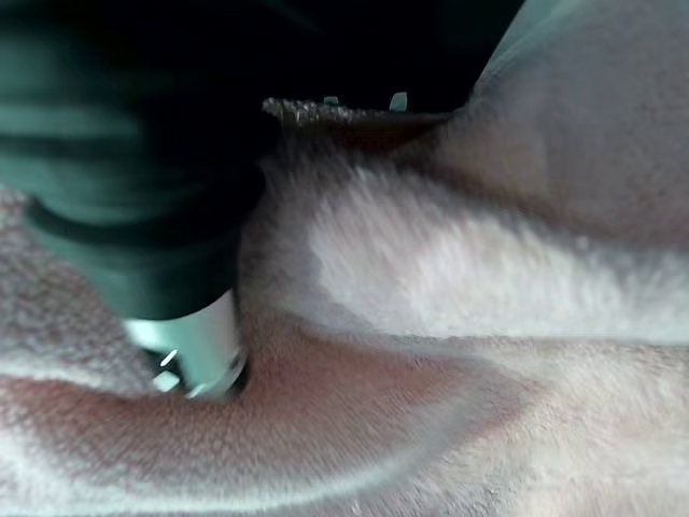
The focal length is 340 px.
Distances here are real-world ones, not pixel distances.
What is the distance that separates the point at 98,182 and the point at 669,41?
149mm

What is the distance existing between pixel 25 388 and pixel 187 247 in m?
0.065

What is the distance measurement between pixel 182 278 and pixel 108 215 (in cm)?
1.9

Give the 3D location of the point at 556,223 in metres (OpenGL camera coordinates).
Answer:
(0.063, 0.014, -0.095)

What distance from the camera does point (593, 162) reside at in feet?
0.336

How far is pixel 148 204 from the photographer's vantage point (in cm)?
6.7

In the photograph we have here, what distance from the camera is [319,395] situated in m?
0.094

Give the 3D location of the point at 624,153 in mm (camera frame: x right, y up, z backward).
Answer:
(89, 37, -102)

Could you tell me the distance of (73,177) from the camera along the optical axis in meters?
0.061

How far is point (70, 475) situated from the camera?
0.089 meters

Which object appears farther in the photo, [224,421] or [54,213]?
[224,421]

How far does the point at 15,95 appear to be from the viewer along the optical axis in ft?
0.183

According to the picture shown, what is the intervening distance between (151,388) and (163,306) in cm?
2.9

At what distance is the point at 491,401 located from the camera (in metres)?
0.103

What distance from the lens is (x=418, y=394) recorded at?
97 millimetres

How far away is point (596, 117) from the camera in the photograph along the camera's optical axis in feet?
0.333

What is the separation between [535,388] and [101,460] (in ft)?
0.408

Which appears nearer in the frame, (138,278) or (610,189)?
(138,278)

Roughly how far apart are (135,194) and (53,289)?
45mm

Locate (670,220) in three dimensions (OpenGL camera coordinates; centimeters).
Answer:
(9.9, 1.6, -9.8)

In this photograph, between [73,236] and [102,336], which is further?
[102,336]
